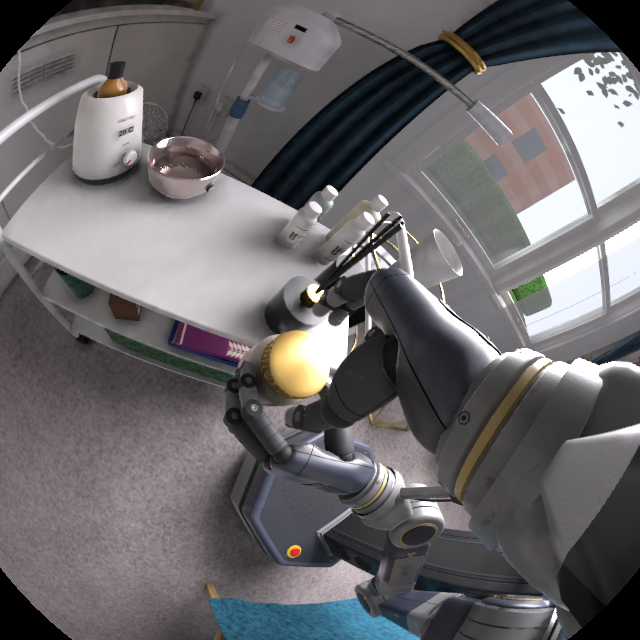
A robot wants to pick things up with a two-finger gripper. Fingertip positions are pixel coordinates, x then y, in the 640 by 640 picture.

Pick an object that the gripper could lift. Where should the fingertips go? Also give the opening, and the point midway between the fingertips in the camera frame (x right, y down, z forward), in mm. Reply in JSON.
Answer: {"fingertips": [[291, 209], [317, 230]], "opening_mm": 57, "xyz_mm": [-25, -162, 372]}

